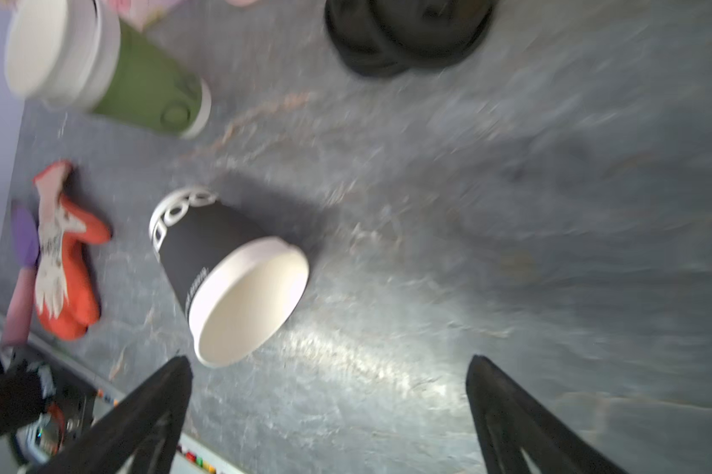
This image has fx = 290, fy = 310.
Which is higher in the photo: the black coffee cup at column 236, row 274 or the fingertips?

The black coffee cup at column 236, row 274 is higher in the photo.

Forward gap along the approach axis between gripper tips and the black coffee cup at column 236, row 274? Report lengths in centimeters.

About 6.5 cm.

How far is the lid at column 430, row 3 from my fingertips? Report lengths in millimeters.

The fingertips are 193 mm from the lid at column 430, row 3.

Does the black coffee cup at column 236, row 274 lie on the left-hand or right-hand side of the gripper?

I'm going with left.

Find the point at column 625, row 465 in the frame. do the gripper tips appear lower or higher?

The gripper tips are higher in the frame.

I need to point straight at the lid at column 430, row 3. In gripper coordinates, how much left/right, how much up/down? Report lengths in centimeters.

In the gripper frame, pointing the fingers straight at the lid at column 430, row 3 calls for a shift of 6.0 cm right and 11.5 cm up.

